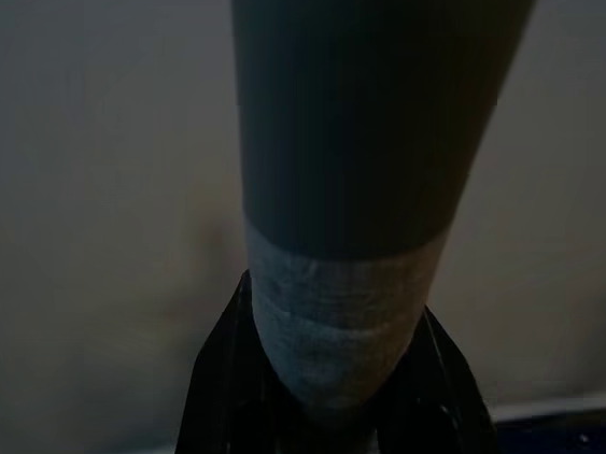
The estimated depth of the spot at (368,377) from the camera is 63 mm.
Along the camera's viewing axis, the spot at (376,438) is 76 mm out.
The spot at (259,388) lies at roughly 63 mm from the camera.
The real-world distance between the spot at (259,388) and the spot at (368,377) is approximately 16 mm.
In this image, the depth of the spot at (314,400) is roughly 66 mm.
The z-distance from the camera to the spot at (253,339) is 69 mm.
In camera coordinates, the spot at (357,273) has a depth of 53 mm.
